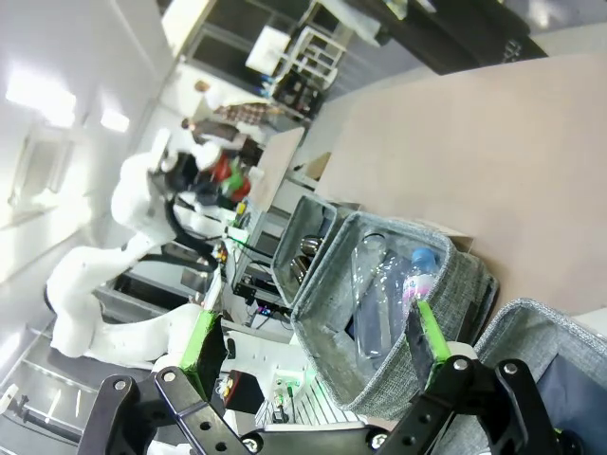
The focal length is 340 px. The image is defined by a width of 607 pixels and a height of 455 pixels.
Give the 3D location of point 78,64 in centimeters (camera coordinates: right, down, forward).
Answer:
(-204.2, -153.1, 239.1)

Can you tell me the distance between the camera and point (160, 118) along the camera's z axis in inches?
187.05

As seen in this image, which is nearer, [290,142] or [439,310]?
[439,310]

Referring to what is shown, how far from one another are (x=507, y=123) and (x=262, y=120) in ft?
13.91

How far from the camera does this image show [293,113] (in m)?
4.39

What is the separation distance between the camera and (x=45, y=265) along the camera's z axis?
300.5 cm

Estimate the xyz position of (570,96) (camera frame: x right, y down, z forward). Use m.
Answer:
(0.334, -0.173, 0.318)

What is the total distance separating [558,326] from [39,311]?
4374 millimetres

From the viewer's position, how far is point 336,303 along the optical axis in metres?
0.61

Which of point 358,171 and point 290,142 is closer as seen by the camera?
point 358,171

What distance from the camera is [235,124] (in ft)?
14.56

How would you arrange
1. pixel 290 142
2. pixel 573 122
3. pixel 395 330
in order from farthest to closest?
1. pixel 290 142
2. pixel 395 330
3. pixel 573 122

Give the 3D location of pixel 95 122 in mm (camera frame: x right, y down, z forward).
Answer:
(-2270, -1212, 3155)

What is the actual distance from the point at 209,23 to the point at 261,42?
0.91 m

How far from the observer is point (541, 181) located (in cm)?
34.1

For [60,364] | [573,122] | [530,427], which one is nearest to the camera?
[530,427]

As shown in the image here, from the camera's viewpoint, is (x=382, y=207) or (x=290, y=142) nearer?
(x=382, y=207)

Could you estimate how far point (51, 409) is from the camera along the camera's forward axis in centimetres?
270.2

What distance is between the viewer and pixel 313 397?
87.0 centimetres

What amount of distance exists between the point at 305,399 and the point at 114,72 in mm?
3758

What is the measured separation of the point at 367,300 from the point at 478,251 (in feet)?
0.75

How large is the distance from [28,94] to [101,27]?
3.416 ft

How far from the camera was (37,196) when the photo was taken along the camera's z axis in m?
2.54
